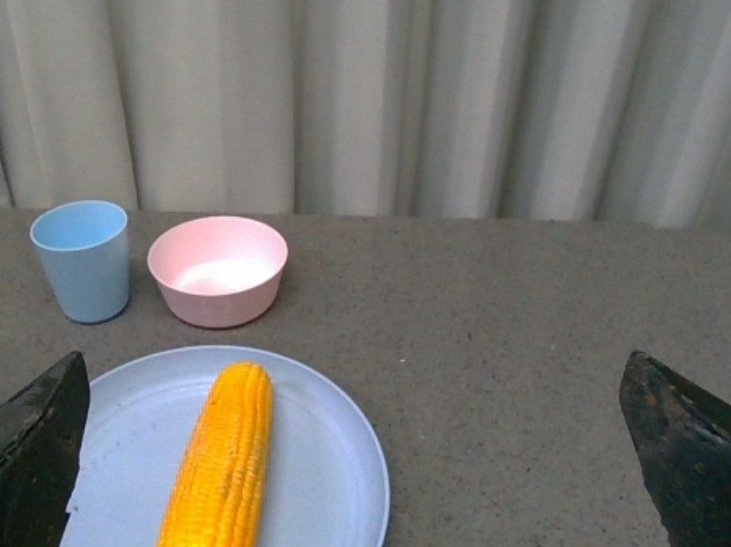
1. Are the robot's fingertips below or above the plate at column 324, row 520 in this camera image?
above
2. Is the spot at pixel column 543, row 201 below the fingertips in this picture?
no
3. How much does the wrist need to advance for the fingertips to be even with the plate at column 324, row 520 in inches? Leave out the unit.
6.4
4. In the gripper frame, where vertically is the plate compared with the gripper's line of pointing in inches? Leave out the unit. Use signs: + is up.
-10.6
